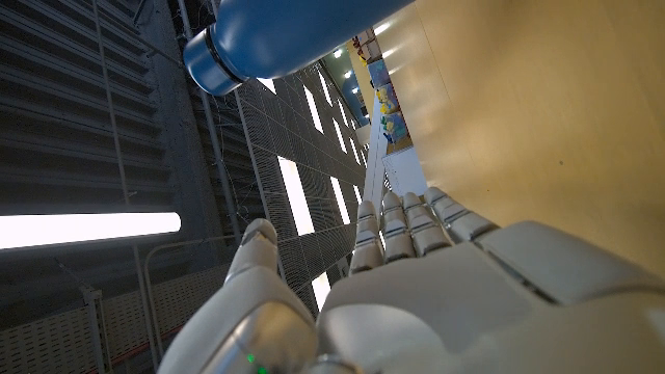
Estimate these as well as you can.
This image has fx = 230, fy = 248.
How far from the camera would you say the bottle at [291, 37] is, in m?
approximately 0.158 m
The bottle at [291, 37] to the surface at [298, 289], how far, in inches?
approximately 131.4 in
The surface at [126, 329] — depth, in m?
approximately 1.573 m
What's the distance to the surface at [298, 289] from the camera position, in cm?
approximately 321.5 cm
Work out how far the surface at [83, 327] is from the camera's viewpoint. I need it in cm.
approximately 137.3 cm
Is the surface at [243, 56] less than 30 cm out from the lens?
yes
